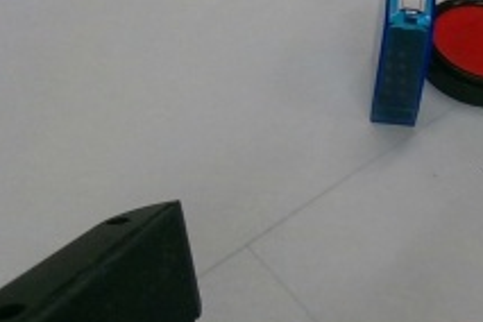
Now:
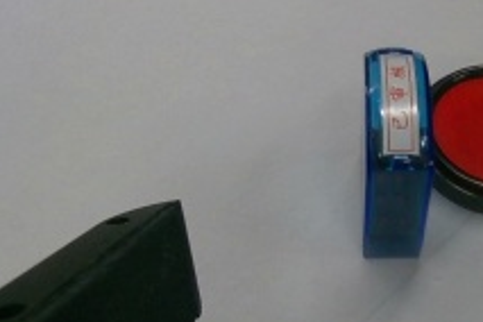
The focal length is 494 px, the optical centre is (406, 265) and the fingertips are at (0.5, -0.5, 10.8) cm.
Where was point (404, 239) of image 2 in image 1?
[404, 105]
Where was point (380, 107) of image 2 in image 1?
out of view
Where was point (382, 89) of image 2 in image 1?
out of view
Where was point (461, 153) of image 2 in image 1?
[453, 52]
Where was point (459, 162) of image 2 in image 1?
[451, 58]
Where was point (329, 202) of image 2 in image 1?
[345, 82]
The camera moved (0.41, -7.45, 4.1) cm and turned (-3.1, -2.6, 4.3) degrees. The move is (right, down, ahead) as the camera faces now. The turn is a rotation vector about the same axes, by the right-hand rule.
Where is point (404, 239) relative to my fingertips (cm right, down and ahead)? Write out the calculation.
In image 1: (404, 105)
Lens distortion: small
Without the rotation = (404, 105) rotated by (3.1, 2.6, -4.3) degrees = (413, 75)
Shift in y = 75 - 239 = -164 px
Pixels from centre = 75 - 265 = -190 px
Depth = (focal length * move down - pixels from centre * move ahead) / shift = (494 * (-7.45) - (-190) * 4.1) / (-164) = (-3680.3 - (-779)) / (-164) = -2901.3 / (-164) = 17.7 cm
Right of the camera = (x - centre x) * depth / focal length = (404 - 406) * 17.7 / 494 = -0.1 cm
Down from the camera = (y - centre y) * depth / focal length = (239 - 265) * 17.7 / 494 = -0.9 cm
Offset = (right, down, depth) - fingertips = (-0.1, -0.9, 17.7) - (0.5, -0.5, 10.8) = (-0.6, -0.4, 6.9) cm
Would the fingertips close on that exact spot? no
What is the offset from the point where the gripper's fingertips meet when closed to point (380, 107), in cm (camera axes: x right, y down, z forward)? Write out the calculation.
In image 1: out of view, so can't triangulate
Depth ~ 14.5 cm
Right of the camera = (x - centre x) * depth / focal length = (380 - 406) * 14.5 / 494 = -0.8 cm
Down from the camera = (y - centre y) * depth / focal length = (107 - 265) * 14.5 / 494 = -4.6 cm
Offset = (right, down, depth) - fingertips = (-0.8, -4.6, 14.5) - (0.5, -0.5, 10.8) = (-1.3, -4.1, 3.7) cm
Would the fingertips close on that exact spot? no
